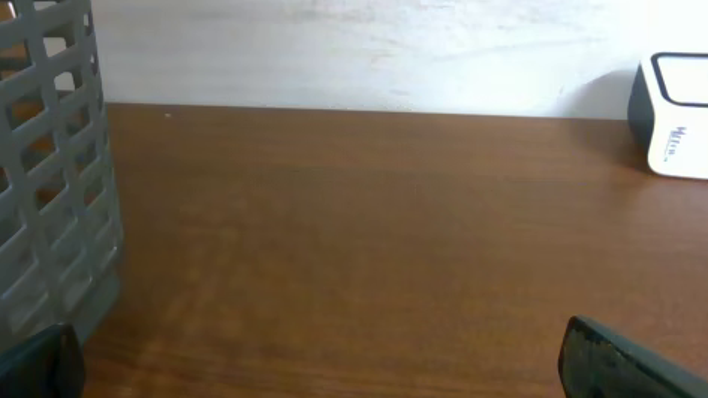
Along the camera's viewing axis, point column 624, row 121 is 0.588 m out.
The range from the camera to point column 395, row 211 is 0.435 m.
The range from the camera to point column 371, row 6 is 0.571 m.
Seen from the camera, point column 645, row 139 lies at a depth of 0.491 m.
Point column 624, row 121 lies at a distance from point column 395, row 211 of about 0.338 m.
